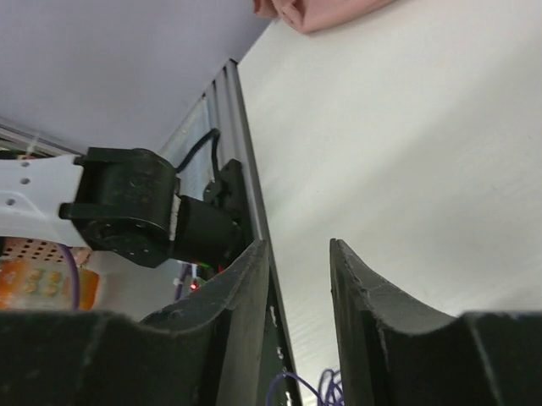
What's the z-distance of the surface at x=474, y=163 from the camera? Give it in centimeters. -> Close to 21.1 centimeters.
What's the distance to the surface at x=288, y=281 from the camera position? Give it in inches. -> The camera is 12.2 inches from the surface at x=288, y=281.
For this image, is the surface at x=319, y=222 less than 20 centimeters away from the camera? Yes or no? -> No.
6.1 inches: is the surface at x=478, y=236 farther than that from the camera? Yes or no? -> Yes.
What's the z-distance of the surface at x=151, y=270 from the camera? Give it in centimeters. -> Looks like 54.3 centimeters.
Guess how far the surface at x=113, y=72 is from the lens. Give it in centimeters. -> Around 56.6 centimeters.
